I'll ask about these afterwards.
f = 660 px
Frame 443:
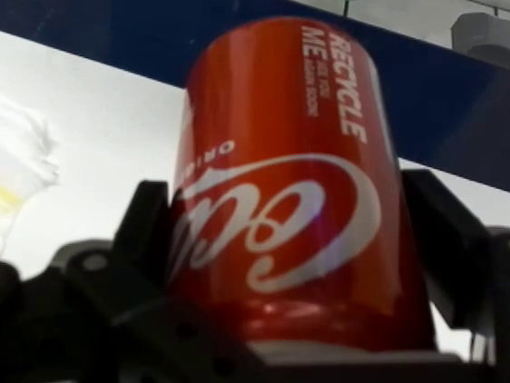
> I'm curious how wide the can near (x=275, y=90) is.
2.0 inches
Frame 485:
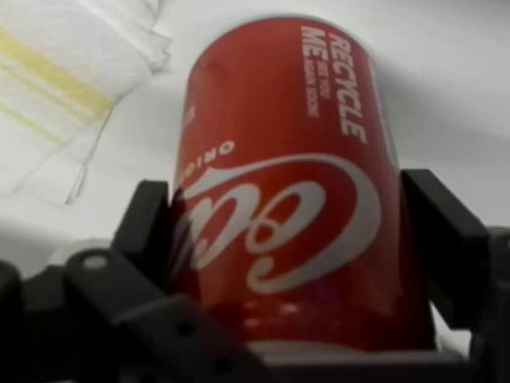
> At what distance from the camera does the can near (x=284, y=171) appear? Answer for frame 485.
5.6 inches
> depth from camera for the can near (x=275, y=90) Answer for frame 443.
6.2 inches
